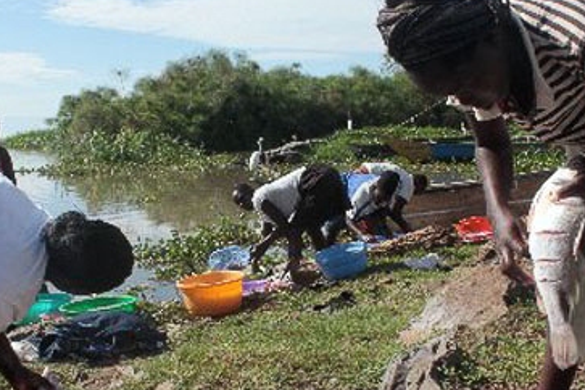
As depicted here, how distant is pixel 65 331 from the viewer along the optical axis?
19.4 ft

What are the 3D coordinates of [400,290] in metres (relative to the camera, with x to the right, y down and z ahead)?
(0.83, 0.74, 6.76)

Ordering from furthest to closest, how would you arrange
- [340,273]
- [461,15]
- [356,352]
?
[340,273]
[356,352]
[461,15]

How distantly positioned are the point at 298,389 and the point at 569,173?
2.12m

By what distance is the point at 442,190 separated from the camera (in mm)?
10492

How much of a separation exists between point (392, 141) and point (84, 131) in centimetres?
1764

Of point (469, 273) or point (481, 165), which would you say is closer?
point (481, 165)

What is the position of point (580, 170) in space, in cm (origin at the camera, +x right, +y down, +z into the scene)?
(78, -7, 236)

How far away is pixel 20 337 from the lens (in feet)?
20.5

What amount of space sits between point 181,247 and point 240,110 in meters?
22.0

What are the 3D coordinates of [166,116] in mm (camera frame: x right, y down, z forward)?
(-4626, -2872, 32629)

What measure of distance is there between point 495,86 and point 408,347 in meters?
2.69

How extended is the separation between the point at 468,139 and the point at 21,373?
20.2 m

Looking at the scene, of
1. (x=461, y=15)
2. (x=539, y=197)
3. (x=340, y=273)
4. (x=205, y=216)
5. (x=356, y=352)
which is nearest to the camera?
(x=461, y=15)

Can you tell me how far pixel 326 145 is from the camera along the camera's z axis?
76.3 feet

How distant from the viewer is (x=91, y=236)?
2.55 metres

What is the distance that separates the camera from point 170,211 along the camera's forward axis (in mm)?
16092

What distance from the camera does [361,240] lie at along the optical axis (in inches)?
336

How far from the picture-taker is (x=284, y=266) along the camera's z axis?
331 inches

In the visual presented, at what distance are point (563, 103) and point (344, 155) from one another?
19.1 m

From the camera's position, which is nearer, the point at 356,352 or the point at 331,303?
the point at 356,352

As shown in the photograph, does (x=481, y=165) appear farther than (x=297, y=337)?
No

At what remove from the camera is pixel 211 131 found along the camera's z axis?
3233 centimetres
